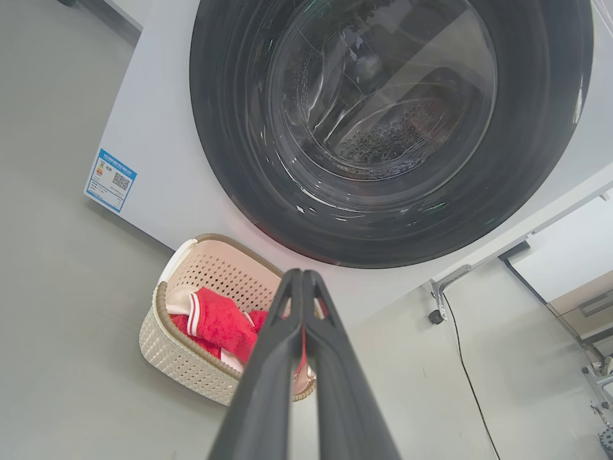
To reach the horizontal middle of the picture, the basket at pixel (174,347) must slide right.
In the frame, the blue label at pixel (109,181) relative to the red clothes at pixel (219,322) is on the left.
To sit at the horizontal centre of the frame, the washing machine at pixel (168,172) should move right.
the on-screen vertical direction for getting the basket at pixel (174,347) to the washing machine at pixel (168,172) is up
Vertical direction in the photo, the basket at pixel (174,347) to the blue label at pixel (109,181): up.
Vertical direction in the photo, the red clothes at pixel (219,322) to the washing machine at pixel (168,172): up.
